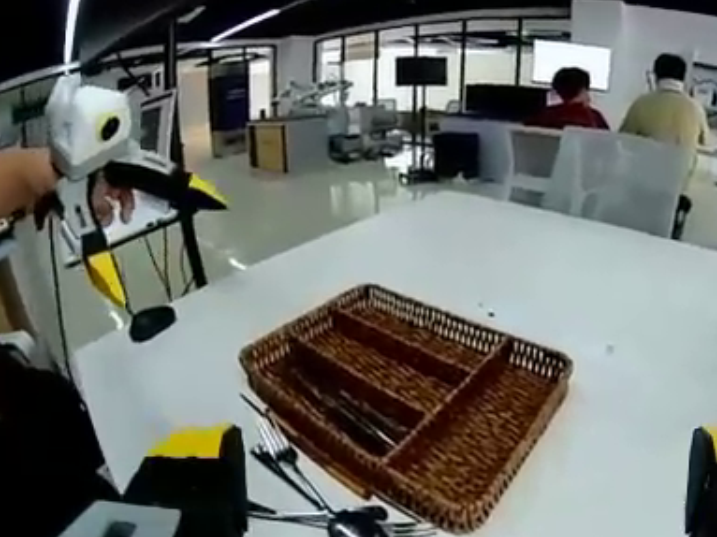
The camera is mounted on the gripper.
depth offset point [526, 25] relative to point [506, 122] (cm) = 68
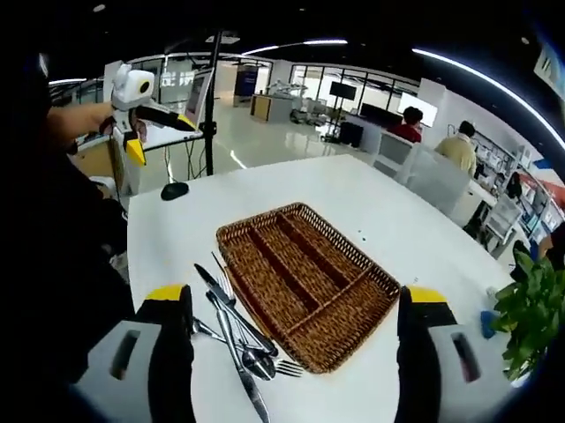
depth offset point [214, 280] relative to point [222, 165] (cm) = -219
